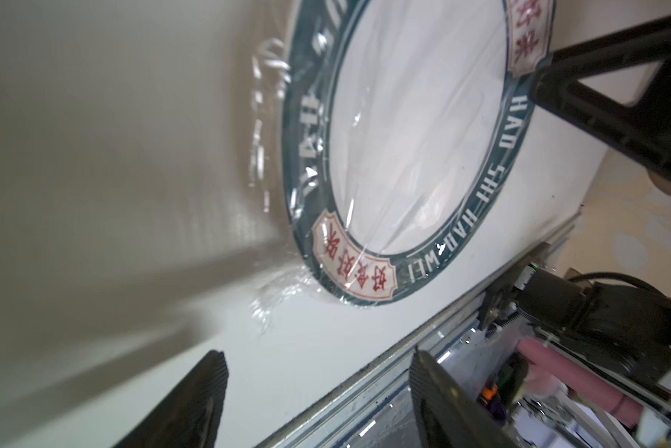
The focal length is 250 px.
How far vertically does the plastic wrap near (392, 105) sit from the gripper's forward line, in the gripper's own frame? Tell me briefly.
Answer: 8.0cm up.
How far must I push the gripper forward so the fingertips line up with the plastic wrap near (392, 105)? Tell me briefly.
Answer: Approx. 5.6cm.
Camera view: the plastic wrap near (392, 105) left or right of the gripper? Tell me briefly.
Answer: Right!
